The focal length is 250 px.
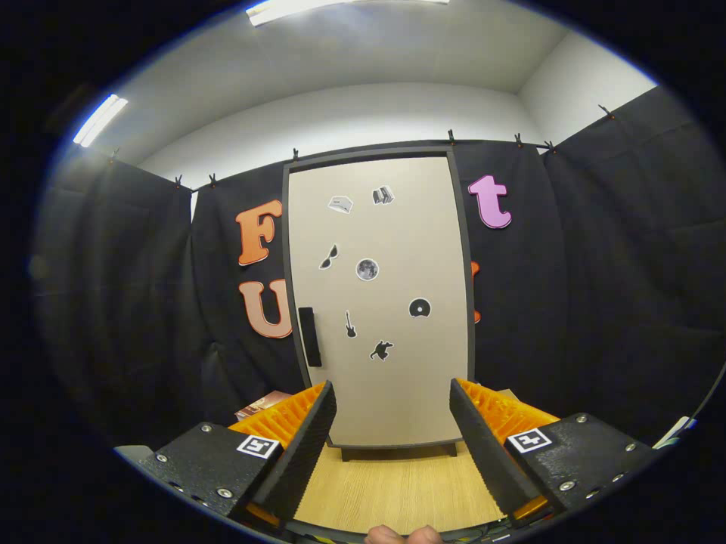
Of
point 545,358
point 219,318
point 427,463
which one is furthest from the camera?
point 219,318

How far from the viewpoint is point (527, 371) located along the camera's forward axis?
94.2cm

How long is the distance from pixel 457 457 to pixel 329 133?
1.853 metres

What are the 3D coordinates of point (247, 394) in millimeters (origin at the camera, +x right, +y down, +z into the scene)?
(-671, 767, 1116)

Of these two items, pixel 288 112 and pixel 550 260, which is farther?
pixel 288 112

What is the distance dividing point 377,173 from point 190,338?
1.240 m

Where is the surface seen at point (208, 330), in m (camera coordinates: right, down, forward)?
(-0.848, 0.345, 1.117)

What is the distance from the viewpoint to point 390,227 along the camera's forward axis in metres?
0.511

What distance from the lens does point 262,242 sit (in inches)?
46.83

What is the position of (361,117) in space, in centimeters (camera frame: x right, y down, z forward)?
(-4.3, -111.7, 127.4)

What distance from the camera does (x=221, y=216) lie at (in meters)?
1.257

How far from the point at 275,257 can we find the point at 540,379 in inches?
59.96

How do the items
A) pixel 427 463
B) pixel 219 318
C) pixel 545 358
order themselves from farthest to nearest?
pixel 219 318 → pixel 545 358 → pixel 427 463

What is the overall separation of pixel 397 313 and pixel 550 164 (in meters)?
1.187

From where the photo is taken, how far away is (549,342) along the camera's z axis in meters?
0.899

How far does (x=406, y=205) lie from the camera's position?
0.505 meters

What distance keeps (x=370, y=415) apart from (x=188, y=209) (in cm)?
149.7

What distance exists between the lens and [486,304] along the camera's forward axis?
1.019 metres

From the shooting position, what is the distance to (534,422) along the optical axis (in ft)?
0.229

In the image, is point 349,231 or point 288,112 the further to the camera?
point 288,112

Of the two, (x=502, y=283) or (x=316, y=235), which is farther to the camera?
(x=502, y=283)

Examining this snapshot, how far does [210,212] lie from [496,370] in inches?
72.78

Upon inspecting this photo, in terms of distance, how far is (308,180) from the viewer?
1.770 ft
